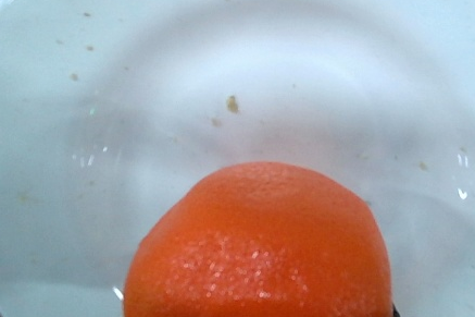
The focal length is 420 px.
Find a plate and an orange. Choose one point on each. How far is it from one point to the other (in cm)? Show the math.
Plate: pixel (302, 19), depth ~ 15.3 cm
Orange: pixel (259, 280), depth ~ 9.4 cm
Gap in the image plane ~ 7.5 cm
Depth gap = 15.3 - 9.4 = 5.9 cm
Distance = sqrt(gap in the image plane**2 + depth gap**2) = sqrt(7.5**2 + 5.9**2) = 9.5 cm
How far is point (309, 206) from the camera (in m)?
0.110
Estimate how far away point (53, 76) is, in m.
0.144
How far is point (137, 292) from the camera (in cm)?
10.3
